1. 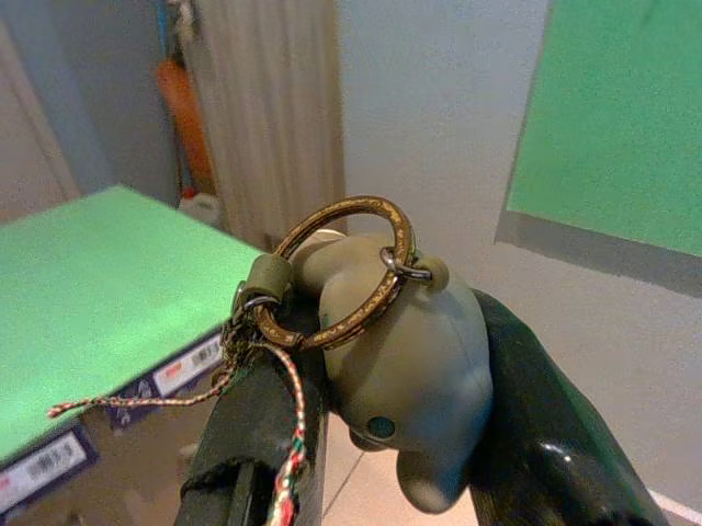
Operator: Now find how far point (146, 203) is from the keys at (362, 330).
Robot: 78.0 cm
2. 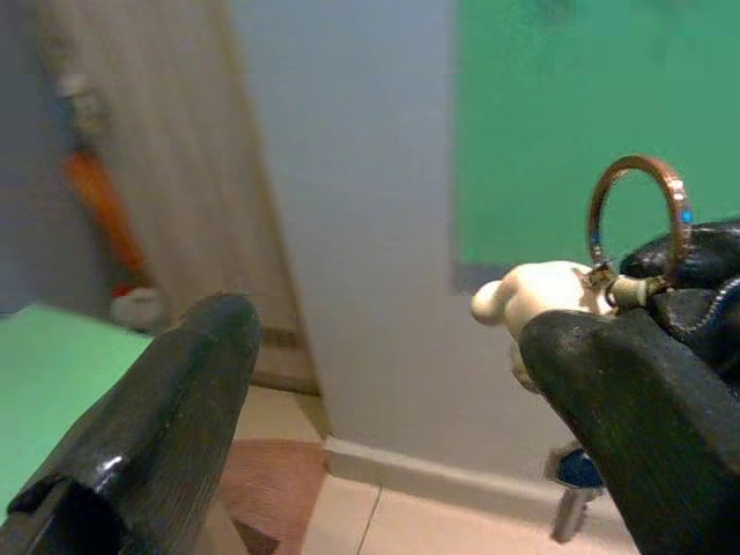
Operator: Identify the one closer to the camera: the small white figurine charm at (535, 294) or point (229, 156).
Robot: the small white figurine charm at (535, 294)
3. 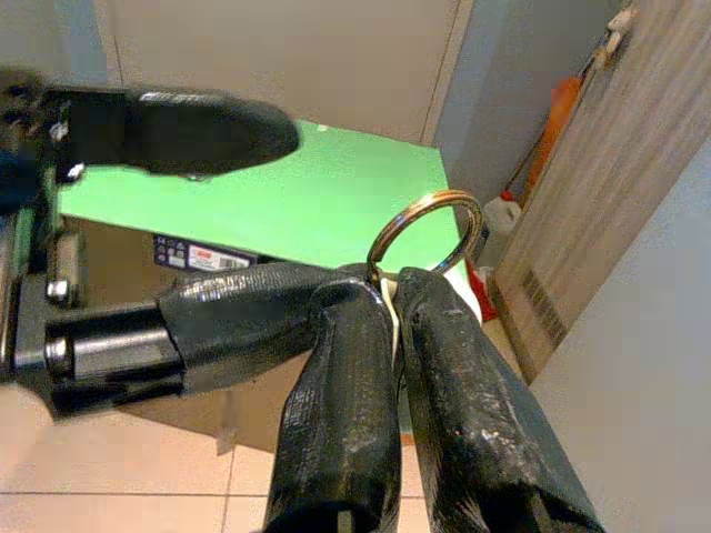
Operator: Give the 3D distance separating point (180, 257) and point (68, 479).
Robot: 60.5 cm
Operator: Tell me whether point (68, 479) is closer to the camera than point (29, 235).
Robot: no
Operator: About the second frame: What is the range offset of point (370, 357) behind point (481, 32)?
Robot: 33.7 cm
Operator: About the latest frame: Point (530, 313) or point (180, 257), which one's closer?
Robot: point (180, 257)
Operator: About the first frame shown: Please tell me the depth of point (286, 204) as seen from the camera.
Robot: 108.5 cm
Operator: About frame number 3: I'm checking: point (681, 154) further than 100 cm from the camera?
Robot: no
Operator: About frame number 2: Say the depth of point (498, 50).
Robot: 50.4 cm
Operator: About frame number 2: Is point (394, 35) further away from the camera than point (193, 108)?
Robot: no
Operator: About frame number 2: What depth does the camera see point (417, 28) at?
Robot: 53.0 cm
